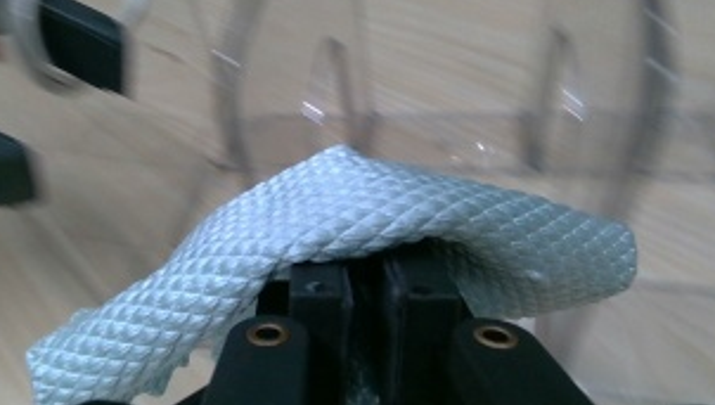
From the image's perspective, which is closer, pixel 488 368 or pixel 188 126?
pixel 488 368

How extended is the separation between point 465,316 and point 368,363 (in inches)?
0.84

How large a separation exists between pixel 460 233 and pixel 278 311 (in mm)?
33

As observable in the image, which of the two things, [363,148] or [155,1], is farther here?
[155,1]

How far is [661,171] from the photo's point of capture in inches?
9.33

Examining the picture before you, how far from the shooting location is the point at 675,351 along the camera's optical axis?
0.600ft

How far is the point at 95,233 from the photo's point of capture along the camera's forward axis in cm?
25.0

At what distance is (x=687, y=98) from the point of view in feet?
0.874

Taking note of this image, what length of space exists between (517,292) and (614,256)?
18 mm

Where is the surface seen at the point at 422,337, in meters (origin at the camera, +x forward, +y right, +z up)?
(0.075, 0.009, -0.019)

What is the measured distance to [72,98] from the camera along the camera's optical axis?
1.113 feet

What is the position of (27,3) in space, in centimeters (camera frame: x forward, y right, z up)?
(14.4, -9.9, 6.0)

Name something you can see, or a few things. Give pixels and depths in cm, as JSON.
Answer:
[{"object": "organizer", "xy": [510, 72], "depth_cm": 29.8}, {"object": "cloth", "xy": [332, 214], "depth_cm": 8.7}]

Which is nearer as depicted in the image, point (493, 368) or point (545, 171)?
point (493, 368)

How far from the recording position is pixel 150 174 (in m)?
0.276

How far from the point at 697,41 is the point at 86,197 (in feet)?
1.115

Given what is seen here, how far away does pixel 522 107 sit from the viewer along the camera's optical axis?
27.6 centimetres

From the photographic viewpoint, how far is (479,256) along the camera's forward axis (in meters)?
0.094
